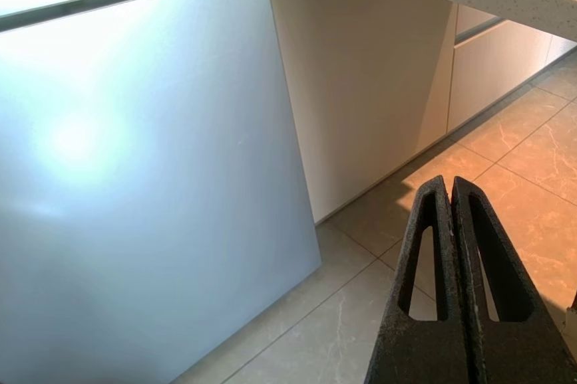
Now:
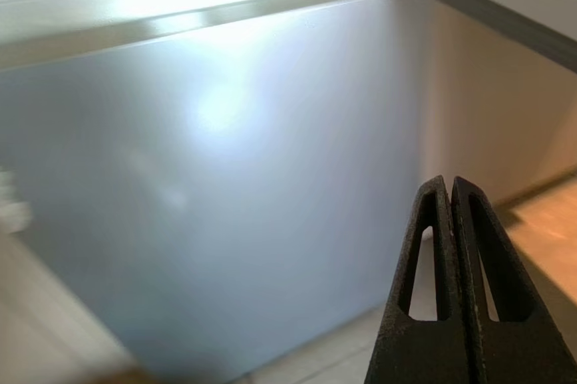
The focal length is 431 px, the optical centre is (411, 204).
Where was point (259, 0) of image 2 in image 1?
out of view
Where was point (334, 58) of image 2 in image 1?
[182, 50]
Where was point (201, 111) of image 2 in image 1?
[47, 118]
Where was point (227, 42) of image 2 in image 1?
[61, 43]
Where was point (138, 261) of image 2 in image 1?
[8, 289]
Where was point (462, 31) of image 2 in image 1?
[309, 14]
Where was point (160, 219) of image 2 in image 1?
[25, 238]
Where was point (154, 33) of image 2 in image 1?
out of view
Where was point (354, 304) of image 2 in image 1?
[263, 295]
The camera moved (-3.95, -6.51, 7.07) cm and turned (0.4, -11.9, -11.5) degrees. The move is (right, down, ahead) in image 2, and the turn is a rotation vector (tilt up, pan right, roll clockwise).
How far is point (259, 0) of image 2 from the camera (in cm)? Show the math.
Same point in image 1: out of view, so can't triangulate
Depth ≈ 53.7 cm
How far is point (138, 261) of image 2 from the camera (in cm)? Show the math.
Same point in image 1: (8, 289)
Lens distortion: small
Corrected for the turn = (8, 289) rotated by (-0.4, 11.9, 11.5) degrees = (142, 217)
Disparity in y = 217 - 261 = -44 px
Pixels from centre = 217 - 204 = 13 px
Depth = (focal length · move down - pixels from centre · move ahead) / disparity = (431 · (-6.51) - 13 · 7.07) / (-44) = (-2805.81 - 91.91) / (-44) = -2897.72 / (-44) = 65.9 cm
